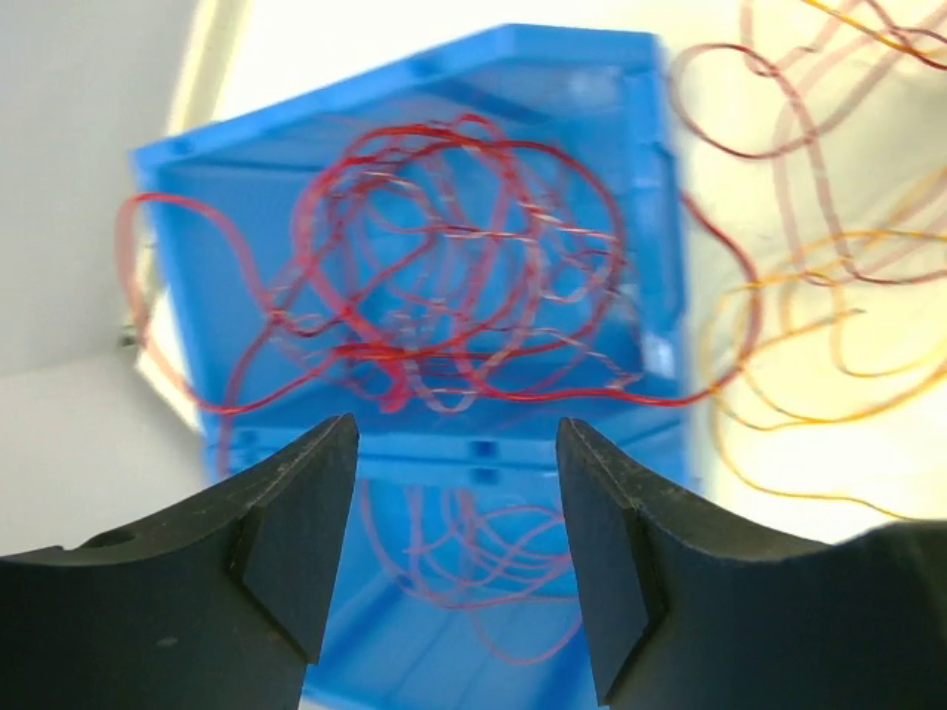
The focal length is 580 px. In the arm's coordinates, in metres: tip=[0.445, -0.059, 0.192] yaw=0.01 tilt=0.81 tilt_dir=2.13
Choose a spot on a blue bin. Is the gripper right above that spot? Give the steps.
Blue bin: pixel (577, 89)
Where the gripper would land: (631, 327)
Offset right in the picture ≈ -0.013 m
Offset up in the picture ≈ 0.105 m
Picture right, in the arm's axes = (cos(yaw), sin(yaw)) = (cos(0.01), sin(0.01)) = (1.000, 0.010)
Picture up, in the arm's axes = (-sin(yaw), cos(yaw)) = (-0.010, 1.000)
Move = offset right · picture right + offset up · picture up = -0.013 · (1.000, 0.010) + 0.105 · (-0.010, 1.000) = (-0.014, 0.105) m
Target = tip + move = (0.445, -0.059) + (-0.014, 0.105) = (0.431, 0.046) m
Length of the move = √((-0.014)² + 0.105²) = 0.106 m
Lined up (within 0.02 m)? 0.106 ≥ 0.02, so no
